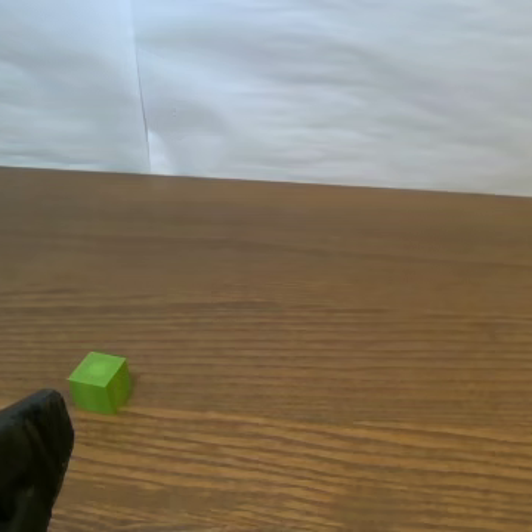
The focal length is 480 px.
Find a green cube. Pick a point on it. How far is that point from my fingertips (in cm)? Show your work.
Where the fingertips would meet: at (308, 413), depth ≈ 9.8 cm
Green cube: at (101, 384), depth ≈ 29.5 cm
Forward = object depth - fingertip depth = 29.5 - 9.8 = 19.7 cm
Right of the fingertips ≈ -12.6 cm
Down from the fingertips ≈ 4.1 cm
Straight-line distance = sqrt(forward^2 + right^2 + down^2) = sqrt(19.7^2 + (-12.6)^2 + 4.1^2) = 23.7 cm
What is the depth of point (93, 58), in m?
0.564
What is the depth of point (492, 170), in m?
0.609
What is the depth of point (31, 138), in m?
0.623
